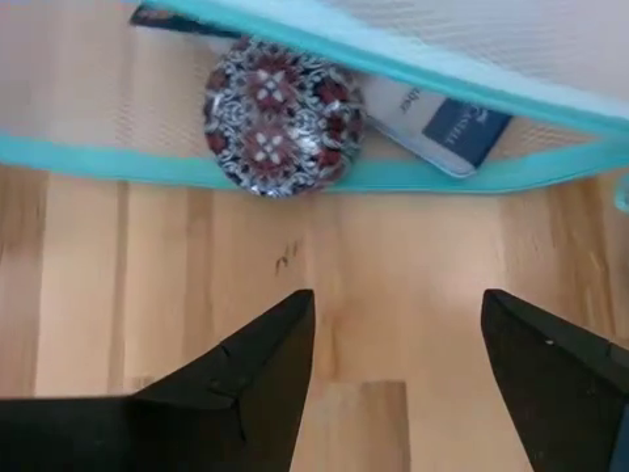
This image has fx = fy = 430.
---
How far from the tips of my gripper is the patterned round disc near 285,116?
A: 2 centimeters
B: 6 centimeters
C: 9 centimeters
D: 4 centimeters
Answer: C: 9 centimeters
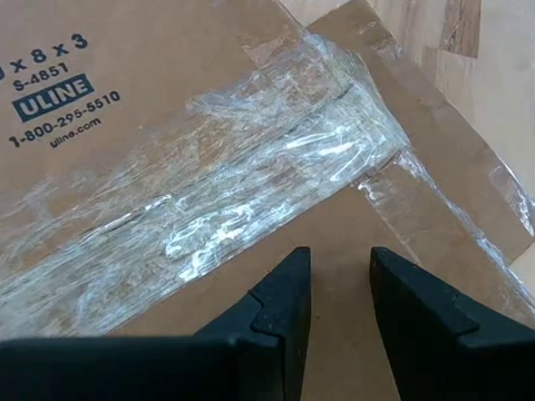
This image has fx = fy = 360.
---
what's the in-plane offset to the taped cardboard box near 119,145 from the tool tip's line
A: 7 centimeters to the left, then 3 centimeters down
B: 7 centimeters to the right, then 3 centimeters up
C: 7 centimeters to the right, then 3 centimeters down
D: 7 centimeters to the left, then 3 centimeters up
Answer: D: 7 centimeters to the left, then 3 centimeters up
